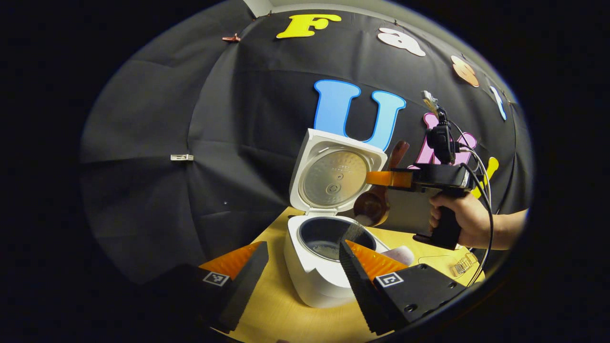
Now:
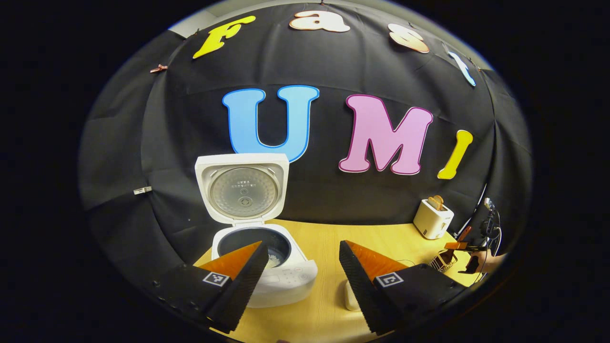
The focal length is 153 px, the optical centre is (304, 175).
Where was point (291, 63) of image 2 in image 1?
[385, 72]
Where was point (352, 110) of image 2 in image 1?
[426, 125]
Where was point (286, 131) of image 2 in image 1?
[372, 129]
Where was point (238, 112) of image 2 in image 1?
[330, 101]
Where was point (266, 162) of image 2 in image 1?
[373, 151]
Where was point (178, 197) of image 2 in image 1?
[222, 175]
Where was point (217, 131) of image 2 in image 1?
[299, 114]
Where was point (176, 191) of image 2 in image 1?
[222, 168]
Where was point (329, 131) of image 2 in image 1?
[406, 138]
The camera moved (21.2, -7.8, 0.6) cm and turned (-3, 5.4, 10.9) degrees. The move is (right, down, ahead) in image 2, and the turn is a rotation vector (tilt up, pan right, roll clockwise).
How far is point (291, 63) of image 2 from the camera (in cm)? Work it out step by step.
Same point in image 1: (385, 72)
Lens distortion: too large to triangulate
Depth: about 36.9 cm
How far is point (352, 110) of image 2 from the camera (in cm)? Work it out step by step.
Same point in image 1: (426, 125)
Lens distortion: too large to triangulate
Depth: about 42.6 cm
